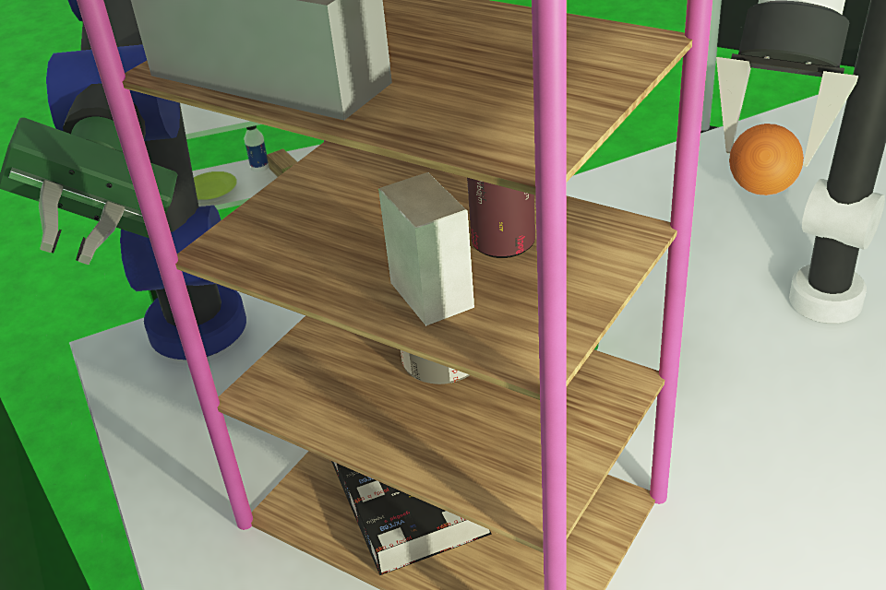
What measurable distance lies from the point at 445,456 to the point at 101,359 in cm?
60.4

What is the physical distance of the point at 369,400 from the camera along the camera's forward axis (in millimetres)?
961

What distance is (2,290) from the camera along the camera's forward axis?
2.75 metres

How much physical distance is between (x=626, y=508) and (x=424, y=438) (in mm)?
261

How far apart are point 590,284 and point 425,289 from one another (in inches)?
5.39

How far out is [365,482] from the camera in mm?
1058

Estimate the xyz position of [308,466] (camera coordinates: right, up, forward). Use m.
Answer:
(-0.148, -0.190, 1.130)

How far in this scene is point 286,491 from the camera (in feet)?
3.62

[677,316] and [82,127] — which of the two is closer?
[677,316]

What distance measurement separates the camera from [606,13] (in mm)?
3886

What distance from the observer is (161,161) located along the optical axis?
1189 millimetres

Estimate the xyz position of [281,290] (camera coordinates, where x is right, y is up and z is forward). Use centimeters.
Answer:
(-13.0, 0.3, 82.5)

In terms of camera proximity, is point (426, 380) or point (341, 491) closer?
point (426, 380)

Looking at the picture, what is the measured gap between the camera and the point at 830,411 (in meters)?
1.15

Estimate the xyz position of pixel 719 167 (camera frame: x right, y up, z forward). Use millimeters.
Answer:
(421, 195, 1561)

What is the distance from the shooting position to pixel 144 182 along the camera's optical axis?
811 millimetres

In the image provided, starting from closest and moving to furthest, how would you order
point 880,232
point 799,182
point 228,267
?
1. point 228,267
2. point 880,232
3. point 799,182

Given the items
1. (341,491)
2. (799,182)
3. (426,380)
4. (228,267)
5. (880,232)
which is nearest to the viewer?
(228,267)

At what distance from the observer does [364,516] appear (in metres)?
1.02

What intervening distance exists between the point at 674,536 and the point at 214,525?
0.48m

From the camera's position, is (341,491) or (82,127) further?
(341,491)

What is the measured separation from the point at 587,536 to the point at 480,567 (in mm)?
113

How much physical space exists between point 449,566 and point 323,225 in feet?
1.20
